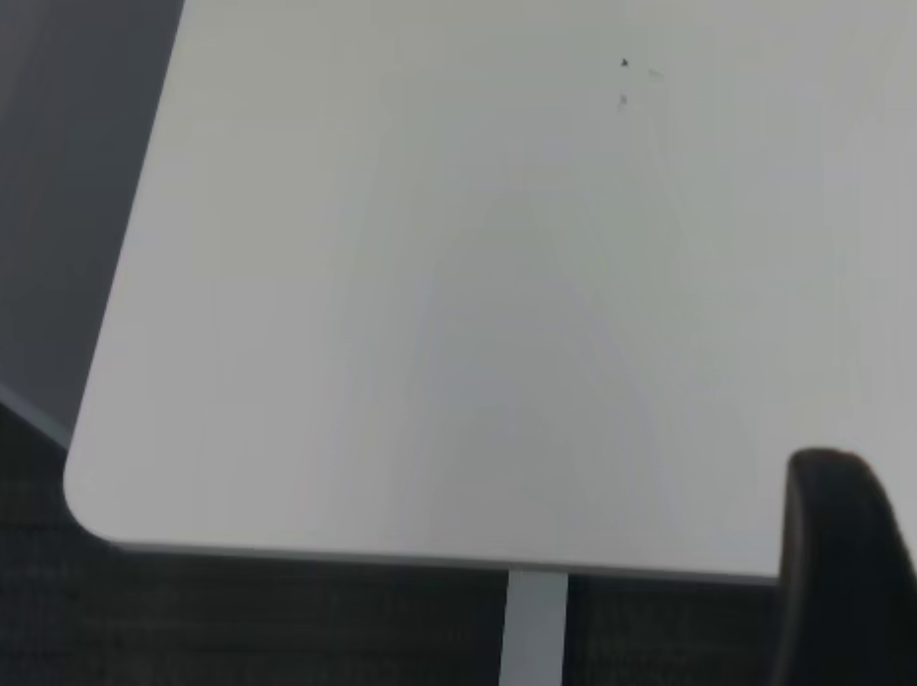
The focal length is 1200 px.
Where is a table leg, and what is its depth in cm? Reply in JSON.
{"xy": [533, 651], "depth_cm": 128.7}
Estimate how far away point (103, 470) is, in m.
0.498
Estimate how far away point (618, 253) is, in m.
0.526
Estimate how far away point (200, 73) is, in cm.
58.2
